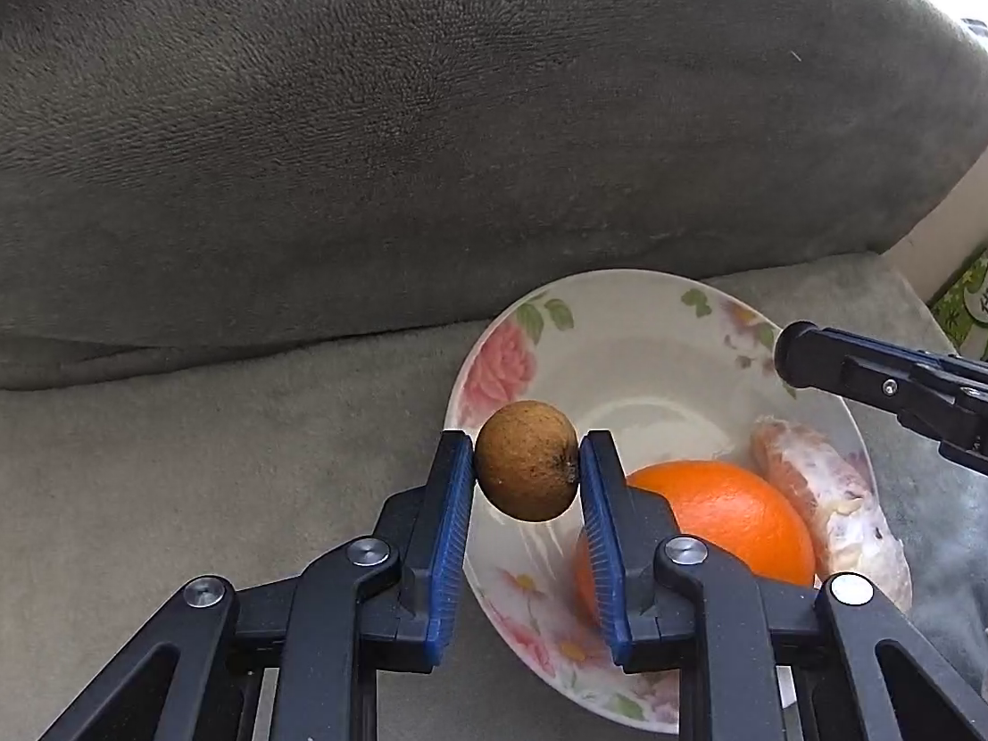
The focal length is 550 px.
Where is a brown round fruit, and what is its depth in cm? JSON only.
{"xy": [525, 452], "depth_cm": 11.2}
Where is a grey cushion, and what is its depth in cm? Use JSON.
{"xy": [133, 484], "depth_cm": 14.4}
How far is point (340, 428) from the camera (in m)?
0.183
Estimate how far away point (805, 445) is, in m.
0.171
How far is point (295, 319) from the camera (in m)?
0.184
